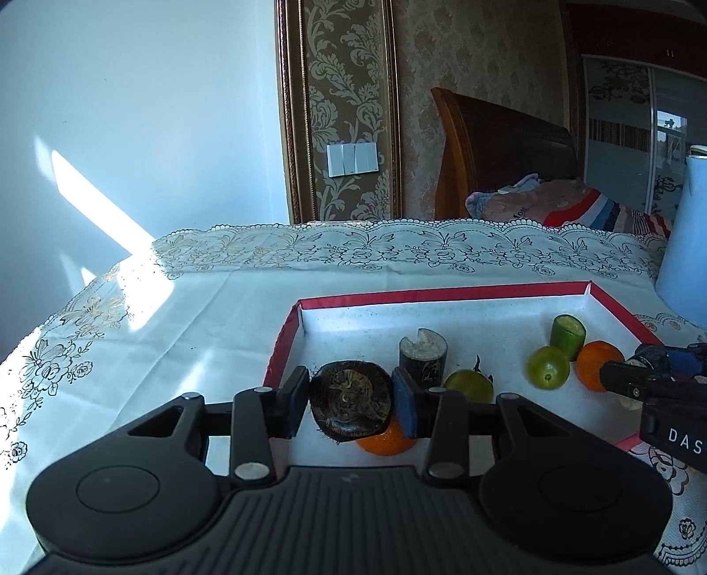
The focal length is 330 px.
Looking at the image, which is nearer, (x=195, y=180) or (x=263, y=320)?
(x=263, y=320)

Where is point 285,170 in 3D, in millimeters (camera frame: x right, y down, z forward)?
(-157, -304, 765)

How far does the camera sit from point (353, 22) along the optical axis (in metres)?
0.706

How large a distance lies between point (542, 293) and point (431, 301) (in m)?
0.120

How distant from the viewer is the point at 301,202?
82.2 centimetres

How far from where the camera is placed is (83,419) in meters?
0.191

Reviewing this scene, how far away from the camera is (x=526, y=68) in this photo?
1.403 metres

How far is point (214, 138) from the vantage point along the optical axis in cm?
67.9

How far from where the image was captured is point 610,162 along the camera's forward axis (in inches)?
95.60

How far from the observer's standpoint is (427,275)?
1.297 feet

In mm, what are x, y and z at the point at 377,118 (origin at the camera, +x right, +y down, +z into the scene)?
(83, -520, 882)

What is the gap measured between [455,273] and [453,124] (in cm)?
89.8

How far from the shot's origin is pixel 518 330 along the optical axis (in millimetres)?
277

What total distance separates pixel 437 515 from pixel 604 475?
39 mm

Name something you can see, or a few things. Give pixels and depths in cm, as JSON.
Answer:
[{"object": "wall", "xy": [133, 110], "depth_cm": 54.6}, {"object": "red-rimmed white tray", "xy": [441, 293], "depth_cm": 29.4}, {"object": "orange", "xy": [385, 442], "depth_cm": 17.0}, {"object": "dark round fruit", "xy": [350, 404], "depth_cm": 13.1}]

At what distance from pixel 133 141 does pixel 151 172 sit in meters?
0.091

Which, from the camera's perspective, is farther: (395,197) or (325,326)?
(395,197)

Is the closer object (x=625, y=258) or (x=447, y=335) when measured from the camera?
(x=447, y=335)
